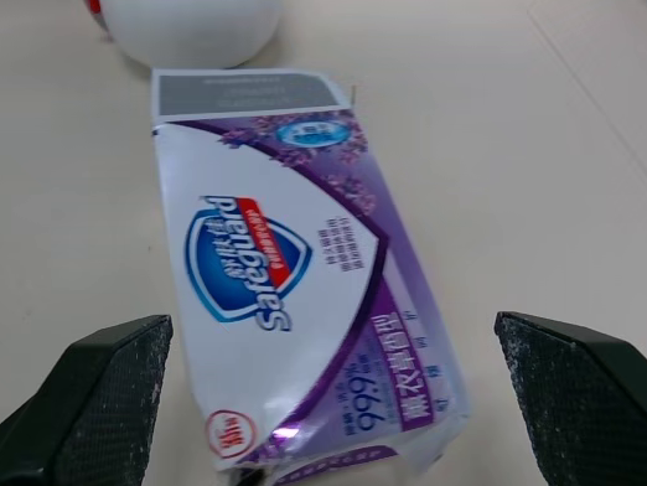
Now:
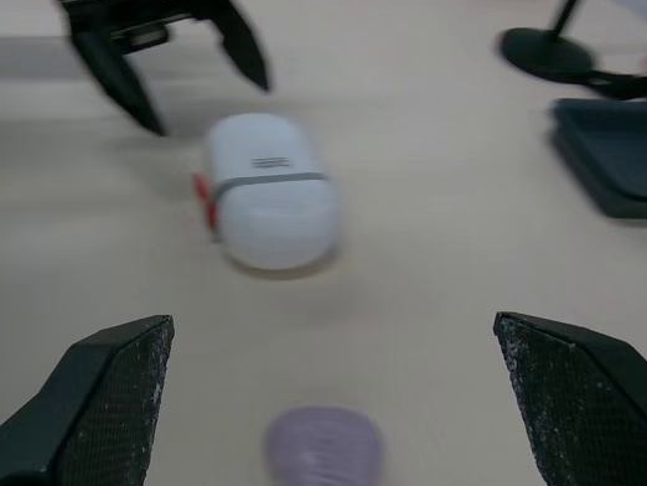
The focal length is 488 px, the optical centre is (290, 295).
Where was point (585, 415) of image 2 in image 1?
on the gripper
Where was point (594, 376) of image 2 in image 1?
on the gripper
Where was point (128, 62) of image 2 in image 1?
out of view
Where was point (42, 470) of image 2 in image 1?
on the gripper
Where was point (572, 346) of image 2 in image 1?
on the gripper
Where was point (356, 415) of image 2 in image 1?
hidden
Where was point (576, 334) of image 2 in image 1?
on the gripper
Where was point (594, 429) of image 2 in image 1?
on the gripper
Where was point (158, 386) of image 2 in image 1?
on the gripper
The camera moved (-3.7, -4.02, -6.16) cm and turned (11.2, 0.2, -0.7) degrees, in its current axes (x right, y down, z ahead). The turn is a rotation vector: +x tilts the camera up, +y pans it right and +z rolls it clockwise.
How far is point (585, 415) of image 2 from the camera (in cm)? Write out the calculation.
Match in image 1: it moves with the camera, so can't triangulate
Depth ≈ 7.3 cm
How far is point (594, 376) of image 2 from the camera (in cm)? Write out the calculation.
Match in image 1: it moves with the camera, so can't triangulate
Depth ≈ 7.1 cm
